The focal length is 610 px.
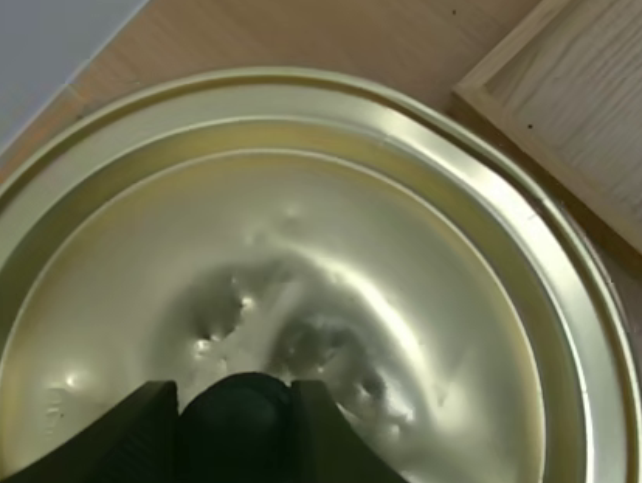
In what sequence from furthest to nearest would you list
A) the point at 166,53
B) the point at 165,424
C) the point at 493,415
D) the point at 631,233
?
the point at 166,53, the point at 631,233, the point at 493,415, the point at 165,424

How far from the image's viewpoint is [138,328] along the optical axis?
0.479 feet

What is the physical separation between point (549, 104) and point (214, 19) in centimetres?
15.8

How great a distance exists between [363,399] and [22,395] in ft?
0.279

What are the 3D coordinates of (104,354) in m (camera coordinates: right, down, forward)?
(-0.053, 0.028, 0.146)

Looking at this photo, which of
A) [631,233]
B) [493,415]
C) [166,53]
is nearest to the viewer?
[493,415]

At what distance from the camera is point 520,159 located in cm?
23.9

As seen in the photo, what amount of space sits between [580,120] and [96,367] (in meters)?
0.206

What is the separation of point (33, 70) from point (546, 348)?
279mm

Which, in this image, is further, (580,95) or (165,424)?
(580,95)

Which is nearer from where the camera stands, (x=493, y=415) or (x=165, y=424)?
(x=165, y=424)

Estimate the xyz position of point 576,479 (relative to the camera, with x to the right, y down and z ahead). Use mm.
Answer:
(54, 51, 128)

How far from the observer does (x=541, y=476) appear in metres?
0.135

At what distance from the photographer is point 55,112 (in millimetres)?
295

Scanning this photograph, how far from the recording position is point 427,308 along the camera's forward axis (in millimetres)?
141

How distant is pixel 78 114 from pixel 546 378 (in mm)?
250

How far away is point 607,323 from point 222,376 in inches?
3.41

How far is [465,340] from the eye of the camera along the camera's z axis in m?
0.139

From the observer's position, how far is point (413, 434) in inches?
5.43

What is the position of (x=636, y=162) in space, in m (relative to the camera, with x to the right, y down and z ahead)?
(0.124, -0.031, 0.242)

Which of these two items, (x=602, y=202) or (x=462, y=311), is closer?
(x=462, y=311)

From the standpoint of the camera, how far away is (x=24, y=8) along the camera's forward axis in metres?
0.308

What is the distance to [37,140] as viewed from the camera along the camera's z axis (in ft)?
0.964
